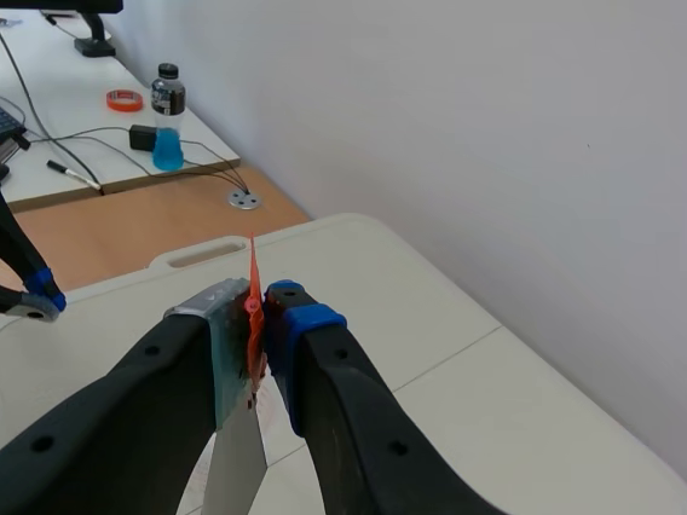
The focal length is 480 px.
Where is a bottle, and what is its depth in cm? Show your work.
Pixel: (169, 93)
Endpoints: (168, 63), (168, 169)
Apparent size = 169 - 63 = 106 px
Physical size ≈ 22.9 cm
Distance from the camera = focal length * physical size / apparent size = 480 * 22.9 / 106 = 103.7 cm
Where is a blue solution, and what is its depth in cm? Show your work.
Pixel: (167, 154)
Endpoints: (168, 128), (168, 171)
Apparent size = 171 - 128 = 43 px
Physical size ≈ 9.3 cm
Distance from the camera = focal length * physical size / apparent size = 480 * 9.3 / 43 = 103.8 cm
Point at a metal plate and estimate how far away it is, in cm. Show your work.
Pixel: (242, 200)
Endpoints: (228, 197), (261, 203)
Apparent size = sqrt((261 - 228)^2 + (203 - 197)^2) = 34 px
Physical size ≈ 7.3 cm
Distance from the camera = focal length * physical size / apparent size = 480 * 7.3 / 34 = 103.1 cm
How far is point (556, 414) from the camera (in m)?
0.520
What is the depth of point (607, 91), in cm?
54.8
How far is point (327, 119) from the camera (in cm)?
92.8
